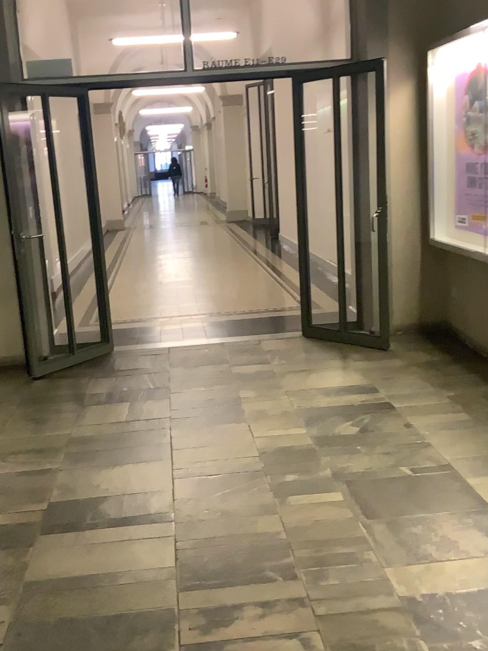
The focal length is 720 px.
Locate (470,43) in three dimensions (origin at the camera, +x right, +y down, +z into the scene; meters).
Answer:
(1.43, -1.78, 4.56)

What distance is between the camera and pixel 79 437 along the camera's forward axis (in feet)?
13.5

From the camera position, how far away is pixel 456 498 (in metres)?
3.21

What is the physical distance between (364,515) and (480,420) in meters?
1.27

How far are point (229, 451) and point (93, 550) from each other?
1087mm

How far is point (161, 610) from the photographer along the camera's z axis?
8.31 ft

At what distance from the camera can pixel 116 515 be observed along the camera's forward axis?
10.5 ft

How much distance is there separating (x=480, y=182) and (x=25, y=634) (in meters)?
3.86

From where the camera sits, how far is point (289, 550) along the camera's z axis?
287 centimetres

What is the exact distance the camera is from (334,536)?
296 cm

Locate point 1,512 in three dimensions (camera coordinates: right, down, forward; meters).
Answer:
(-1.10, 0.85, 3.27)

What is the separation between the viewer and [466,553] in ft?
9.17

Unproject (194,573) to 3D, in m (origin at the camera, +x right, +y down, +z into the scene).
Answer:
(-0.19, 0.93, 2.74)

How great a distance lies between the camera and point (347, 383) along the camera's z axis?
4.85m

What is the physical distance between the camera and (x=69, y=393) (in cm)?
489
